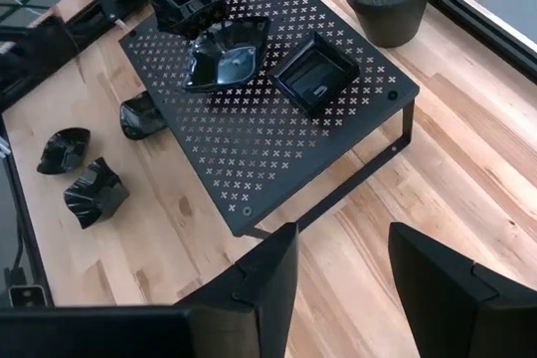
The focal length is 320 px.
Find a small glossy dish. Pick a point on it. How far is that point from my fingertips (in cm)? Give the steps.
Where the fingertips would meet: pixel (349, 234), depth ≈ 10.9 cm
Small glossy dish: pixel (67, 144), depth ≈ 55.0 cm
Ahead = object depth − fingertip depth = 55.0 − 10.9 = 44.1 cm
Right of the fingertips ≈ -44.4 cm
Down from the fingertips ≈ -7.9 cm
Total distance = √(ahead² + right² + down²) = √(44.1² + (-44.4)² + (-7.9)²) = 63.1 cm
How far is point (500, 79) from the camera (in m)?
0.414
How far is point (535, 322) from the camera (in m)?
0.044
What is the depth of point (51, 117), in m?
0.608
